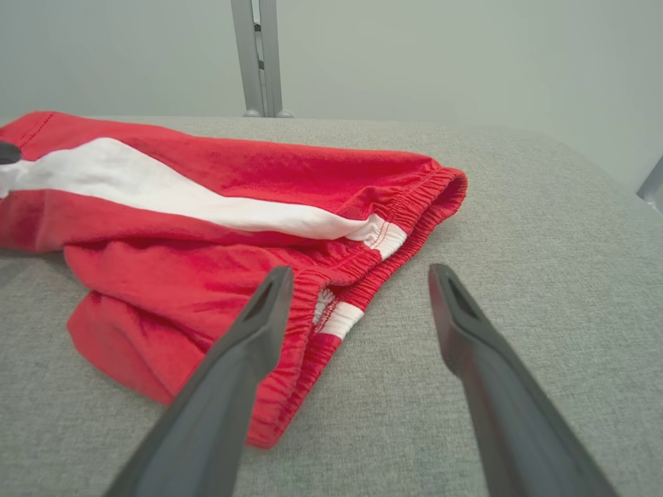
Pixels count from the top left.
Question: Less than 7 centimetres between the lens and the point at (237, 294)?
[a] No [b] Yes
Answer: a

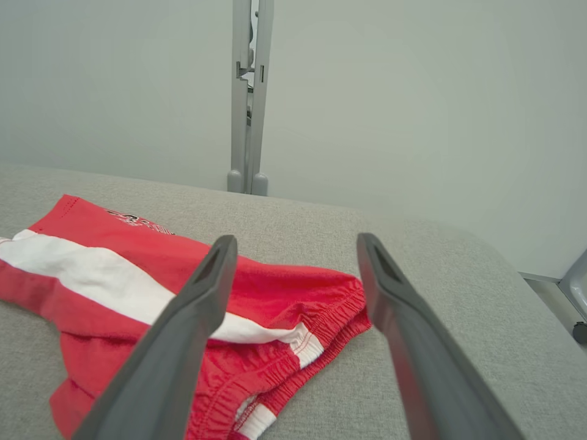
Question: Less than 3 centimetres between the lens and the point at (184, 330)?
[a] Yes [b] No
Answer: b

